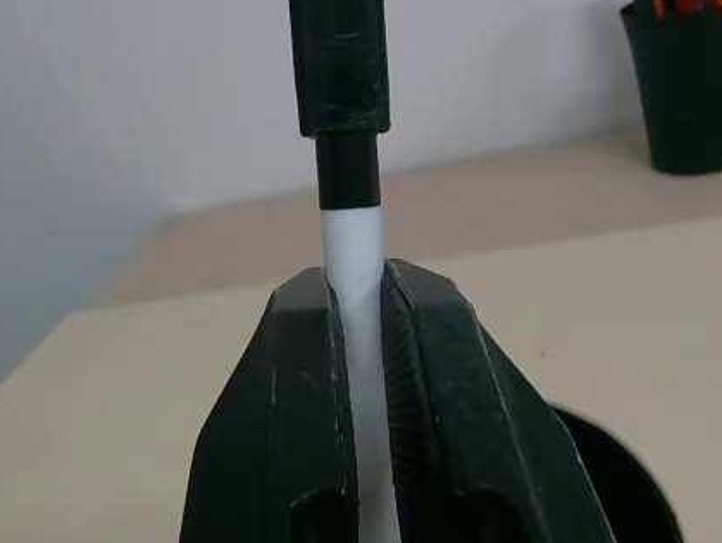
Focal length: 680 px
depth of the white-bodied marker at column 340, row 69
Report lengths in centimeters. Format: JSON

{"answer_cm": 9.1}

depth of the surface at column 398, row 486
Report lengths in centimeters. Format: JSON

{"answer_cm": 7.5}

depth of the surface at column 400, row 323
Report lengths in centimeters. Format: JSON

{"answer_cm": 8.0}

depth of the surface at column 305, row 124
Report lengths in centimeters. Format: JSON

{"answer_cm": 9.3}

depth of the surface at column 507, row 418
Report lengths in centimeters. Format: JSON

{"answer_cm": 6.6}

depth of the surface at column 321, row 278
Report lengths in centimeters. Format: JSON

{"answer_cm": 9.7}

